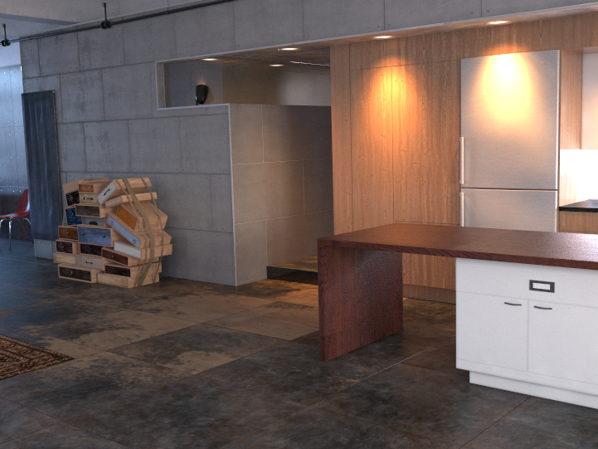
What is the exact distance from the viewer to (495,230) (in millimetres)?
5795

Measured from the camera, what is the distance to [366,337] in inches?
241

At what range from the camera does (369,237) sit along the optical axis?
5582mm

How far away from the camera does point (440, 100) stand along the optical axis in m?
7.29

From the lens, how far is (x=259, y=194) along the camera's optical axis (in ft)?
29.4

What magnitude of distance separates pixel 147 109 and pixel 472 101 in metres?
4.33

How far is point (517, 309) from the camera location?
4765 millimetres

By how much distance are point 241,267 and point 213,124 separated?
1732 mm

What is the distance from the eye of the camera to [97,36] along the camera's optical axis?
9.90 m

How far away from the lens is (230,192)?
8.63 meters

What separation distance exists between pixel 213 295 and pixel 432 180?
275cm

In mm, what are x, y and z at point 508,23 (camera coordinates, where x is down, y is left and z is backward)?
(-1836, -1918, -6713)

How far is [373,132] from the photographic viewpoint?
7837 mm

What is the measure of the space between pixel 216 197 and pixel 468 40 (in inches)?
136

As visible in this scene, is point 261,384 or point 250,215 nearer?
point 261,384

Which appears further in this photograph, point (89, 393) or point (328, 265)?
point (328, 265)

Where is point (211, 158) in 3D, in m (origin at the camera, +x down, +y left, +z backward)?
(-0.78, 1.04, -8.76)

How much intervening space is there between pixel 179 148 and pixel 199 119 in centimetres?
51

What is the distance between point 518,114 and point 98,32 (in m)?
5.87

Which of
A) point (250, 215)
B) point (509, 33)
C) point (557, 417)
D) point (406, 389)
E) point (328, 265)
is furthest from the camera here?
point (250, 215)

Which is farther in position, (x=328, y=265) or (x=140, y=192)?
(x=140, y=192)

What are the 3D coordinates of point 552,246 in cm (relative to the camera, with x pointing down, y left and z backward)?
(15, -169, -488)

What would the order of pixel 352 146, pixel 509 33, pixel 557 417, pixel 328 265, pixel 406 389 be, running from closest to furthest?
1. pixel 557 417
2. pixel 406 389
3. pixel 328 265
4. pixel 509 33
5. pixel 352 146
